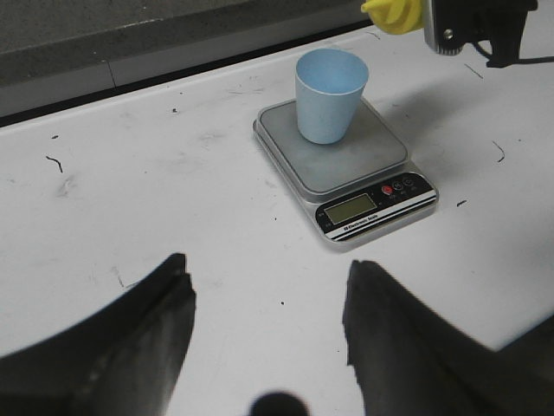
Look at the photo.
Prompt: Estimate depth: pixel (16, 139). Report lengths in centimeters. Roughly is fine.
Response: 52

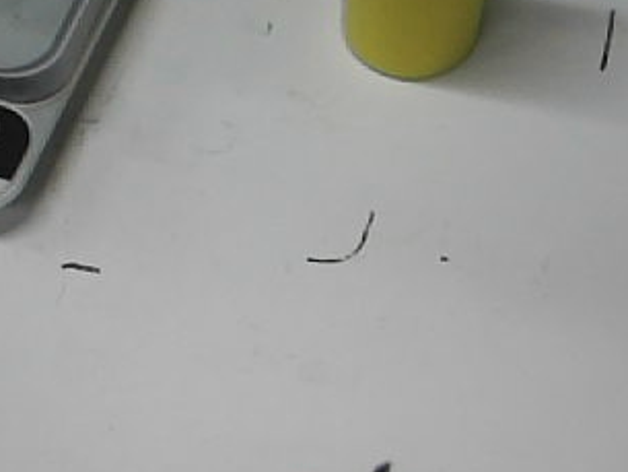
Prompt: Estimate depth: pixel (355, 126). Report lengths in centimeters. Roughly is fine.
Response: 45

